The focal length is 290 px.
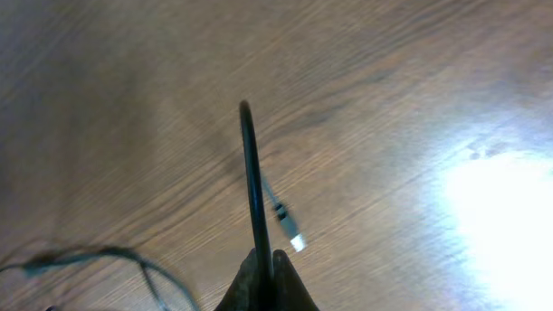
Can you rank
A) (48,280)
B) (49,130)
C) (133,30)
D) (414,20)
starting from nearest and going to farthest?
1. (414,20)
2. (133,30)
3. (49,130)
4. (48,280)

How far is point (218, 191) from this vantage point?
9.43 inches

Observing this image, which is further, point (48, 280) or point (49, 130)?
point (48, 280)

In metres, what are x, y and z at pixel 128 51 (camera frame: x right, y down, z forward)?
(-0.118, -0.083, 0.231)

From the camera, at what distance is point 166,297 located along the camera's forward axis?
261 mm

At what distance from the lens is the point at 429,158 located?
0.218m

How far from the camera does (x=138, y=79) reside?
0.233 meters

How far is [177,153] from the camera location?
0.783 ft

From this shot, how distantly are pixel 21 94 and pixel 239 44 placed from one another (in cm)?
19.7

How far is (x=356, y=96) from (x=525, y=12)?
12.0cm

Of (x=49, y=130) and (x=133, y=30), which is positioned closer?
(x=133, y=30)

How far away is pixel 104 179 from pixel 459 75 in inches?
11.45

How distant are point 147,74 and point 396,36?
0.191 meters

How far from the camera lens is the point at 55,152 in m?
0.252

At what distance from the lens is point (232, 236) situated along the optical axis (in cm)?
24.5

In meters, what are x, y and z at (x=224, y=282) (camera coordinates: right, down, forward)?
(-0.045, 0.110, 0.252)

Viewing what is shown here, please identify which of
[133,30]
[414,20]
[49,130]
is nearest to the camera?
[414,20]

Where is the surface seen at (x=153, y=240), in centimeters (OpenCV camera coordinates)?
(-10.8, 7.4, 25.4)

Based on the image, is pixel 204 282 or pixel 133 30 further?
pixel 204 282

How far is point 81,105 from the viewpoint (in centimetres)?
24.2

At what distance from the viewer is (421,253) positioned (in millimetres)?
229

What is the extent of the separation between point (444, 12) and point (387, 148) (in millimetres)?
100

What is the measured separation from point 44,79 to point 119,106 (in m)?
0.072
